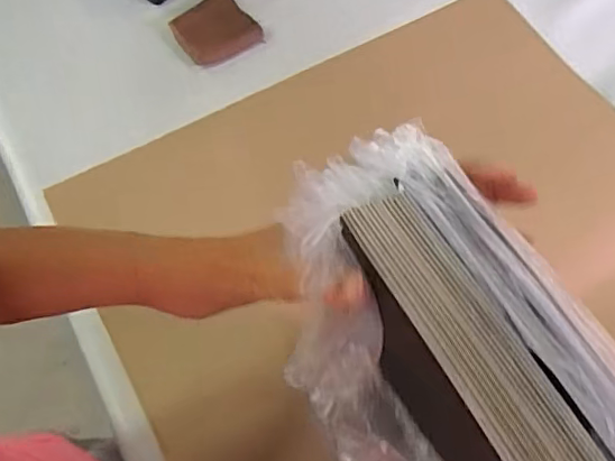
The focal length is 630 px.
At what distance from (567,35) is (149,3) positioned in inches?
21.55

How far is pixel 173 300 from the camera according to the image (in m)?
0.383

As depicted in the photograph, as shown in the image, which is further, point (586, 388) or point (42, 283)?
point (42, 283)

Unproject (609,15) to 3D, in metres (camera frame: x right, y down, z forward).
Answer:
(0.404, -0.288, 0.815)

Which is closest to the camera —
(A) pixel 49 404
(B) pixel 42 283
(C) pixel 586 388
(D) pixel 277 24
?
(C) pixel 586 388

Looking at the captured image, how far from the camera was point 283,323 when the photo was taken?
0.594m

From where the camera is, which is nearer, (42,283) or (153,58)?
(42,283)

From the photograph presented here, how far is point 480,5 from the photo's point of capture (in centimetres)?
79.0

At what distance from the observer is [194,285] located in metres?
0.369

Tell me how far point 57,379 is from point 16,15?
0.460 meters

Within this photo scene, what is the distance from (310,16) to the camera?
2.653ft

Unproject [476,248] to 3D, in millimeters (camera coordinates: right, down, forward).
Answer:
(67, 7, 248)

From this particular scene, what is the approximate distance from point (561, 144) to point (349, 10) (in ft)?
1.034

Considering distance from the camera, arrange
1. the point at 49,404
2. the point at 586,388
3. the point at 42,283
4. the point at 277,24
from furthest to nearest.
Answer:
1. the point at 277,24
2. the point at 49,404
3. the point at 42,283
4. the point at 586,388

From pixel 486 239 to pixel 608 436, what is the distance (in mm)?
82

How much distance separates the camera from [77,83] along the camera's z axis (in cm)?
76.0

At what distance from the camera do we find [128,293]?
39.4 cm

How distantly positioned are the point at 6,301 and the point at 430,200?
287 mm

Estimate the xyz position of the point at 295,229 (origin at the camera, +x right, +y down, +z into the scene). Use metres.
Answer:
(-0.005, -0.001, 0.275)

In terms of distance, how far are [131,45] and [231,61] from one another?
13.1 centimetres

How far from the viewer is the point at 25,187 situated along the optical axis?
27.77 inches

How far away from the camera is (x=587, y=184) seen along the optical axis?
72.1 centimetres

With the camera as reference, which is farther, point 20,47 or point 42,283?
point 20,47
